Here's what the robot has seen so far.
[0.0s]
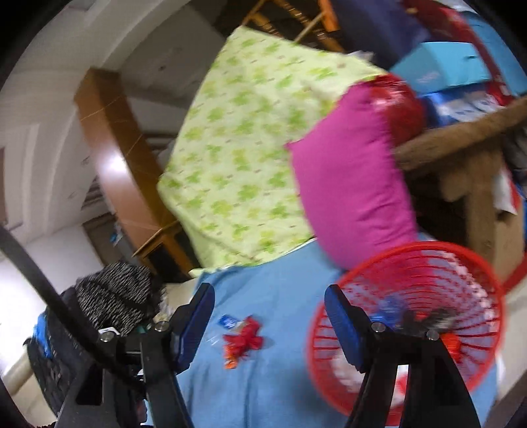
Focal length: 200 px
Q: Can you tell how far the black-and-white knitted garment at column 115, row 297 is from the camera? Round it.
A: The depth is 83 cm.
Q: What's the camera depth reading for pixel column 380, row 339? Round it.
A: Roughly 7 cm from the viewpoint.
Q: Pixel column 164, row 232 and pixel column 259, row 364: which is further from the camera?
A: Pixel column 164, row 232 is deeper.
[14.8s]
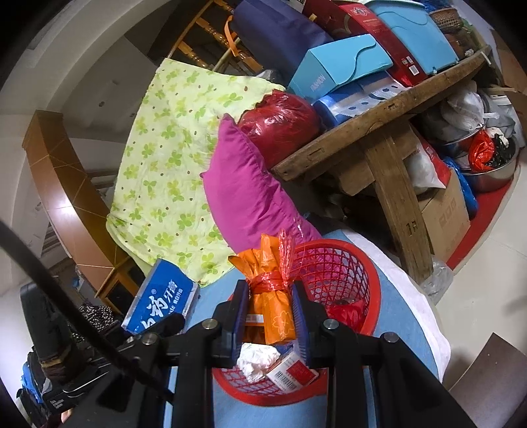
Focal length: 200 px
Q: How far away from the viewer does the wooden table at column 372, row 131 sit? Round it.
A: 37 cm from the camera.
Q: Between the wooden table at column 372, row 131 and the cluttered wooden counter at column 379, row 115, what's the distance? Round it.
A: I get 5 cm.
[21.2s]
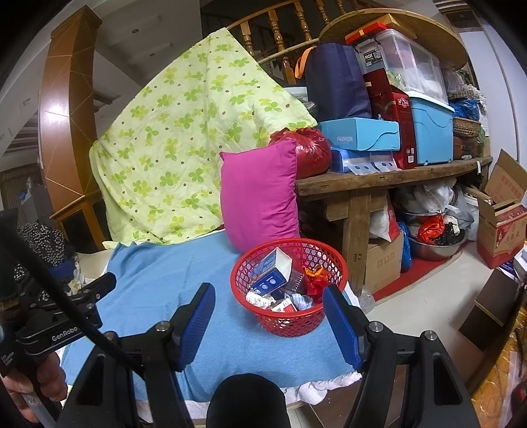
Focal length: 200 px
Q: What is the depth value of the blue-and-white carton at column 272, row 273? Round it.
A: Its depth is about 37 cm.
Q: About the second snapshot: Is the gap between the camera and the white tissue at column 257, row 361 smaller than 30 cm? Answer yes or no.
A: yes
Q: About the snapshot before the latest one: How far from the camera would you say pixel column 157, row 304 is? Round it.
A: Roughly 18 cm from the viewpoint.
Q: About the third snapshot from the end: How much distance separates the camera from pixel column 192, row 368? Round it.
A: About 46 cm from the camera.
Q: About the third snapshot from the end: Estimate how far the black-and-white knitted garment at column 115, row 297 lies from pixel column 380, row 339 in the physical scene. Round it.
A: ~120 cm
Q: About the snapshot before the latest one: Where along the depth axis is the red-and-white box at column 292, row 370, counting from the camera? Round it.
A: Close to 20 cm.
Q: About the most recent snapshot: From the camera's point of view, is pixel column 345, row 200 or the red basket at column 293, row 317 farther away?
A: Pixel column 345, row 200 is the more distant one.
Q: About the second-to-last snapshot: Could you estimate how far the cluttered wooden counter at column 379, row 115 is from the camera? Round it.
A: Its depth is about 34 cm.
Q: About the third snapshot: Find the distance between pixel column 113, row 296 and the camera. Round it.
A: 63 cm from the camera.
